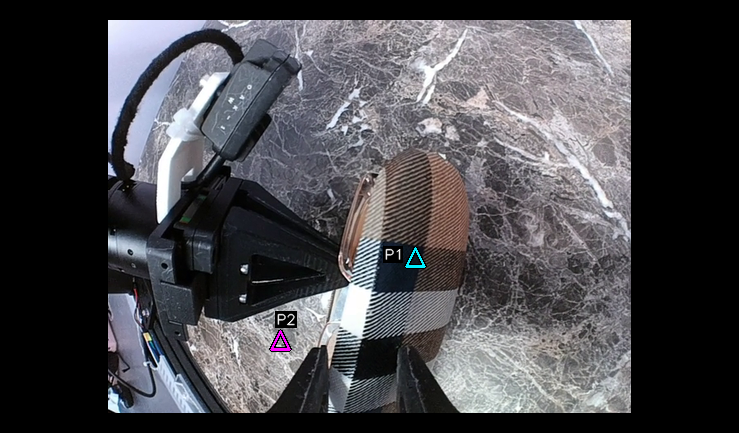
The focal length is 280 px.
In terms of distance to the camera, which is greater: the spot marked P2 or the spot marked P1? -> the spot marked P2
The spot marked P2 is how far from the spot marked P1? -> 16.3 centimeters
